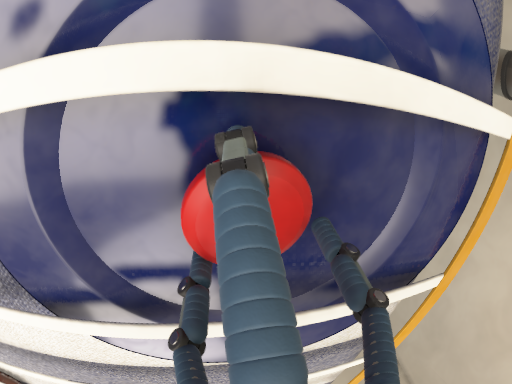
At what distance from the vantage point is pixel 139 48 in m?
0.092

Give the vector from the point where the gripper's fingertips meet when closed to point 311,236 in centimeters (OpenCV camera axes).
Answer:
(5.0, 2.4, 5.1)

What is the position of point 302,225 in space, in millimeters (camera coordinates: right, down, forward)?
(33, 23, 177)

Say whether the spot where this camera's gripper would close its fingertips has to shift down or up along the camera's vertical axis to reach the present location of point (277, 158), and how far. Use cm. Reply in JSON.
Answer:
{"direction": "up", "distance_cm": 3.6}

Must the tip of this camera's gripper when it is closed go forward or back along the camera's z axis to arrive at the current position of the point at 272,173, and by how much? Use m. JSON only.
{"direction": "back", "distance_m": 0.026}

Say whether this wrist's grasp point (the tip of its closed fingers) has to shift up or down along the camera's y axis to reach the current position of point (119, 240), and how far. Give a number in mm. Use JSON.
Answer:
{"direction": "down", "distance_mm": 24}

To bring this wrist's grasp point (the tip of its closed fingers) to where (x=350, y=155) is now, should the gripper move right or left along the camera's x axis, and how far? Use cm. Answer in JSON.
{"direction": "right", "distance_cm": 7.4}

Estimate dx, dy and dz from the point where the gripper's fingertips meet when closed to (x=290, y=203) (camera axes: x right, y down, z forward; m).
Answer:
(0.022, -0.009, -0.015)

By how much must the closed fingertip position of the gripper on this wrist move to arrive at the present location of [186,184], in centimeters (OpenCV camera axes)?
(-4.9, -2.2, 0.1)

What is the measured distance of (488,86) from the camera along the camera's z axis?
15.8cm

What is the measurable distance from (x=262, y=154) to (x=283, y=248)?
0.073m

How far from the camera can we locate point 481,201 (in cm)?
114.9

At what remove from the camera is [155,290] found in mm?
225

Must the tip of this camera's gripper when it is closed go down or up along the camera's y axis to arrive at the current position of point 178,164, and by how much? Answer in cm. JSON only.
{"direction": "up", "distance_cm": 3.5}

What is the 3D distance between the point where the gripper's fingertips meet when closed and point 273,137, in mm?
55

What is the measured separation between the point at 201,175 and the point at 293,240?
0.271 ft

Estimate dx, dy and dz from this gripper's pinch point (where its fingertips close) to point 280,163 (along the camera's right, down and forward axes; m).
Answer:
(0.014, -0.033, -0.025)

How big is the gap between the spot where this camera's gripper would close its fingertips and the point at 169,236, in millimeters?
75

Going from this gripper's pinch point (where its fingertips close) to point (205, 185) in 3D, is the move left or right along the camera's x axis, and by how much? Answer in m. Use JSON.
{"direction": "left", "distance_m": 0.029}

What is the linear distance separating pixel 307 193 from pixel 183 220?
0.267 feet
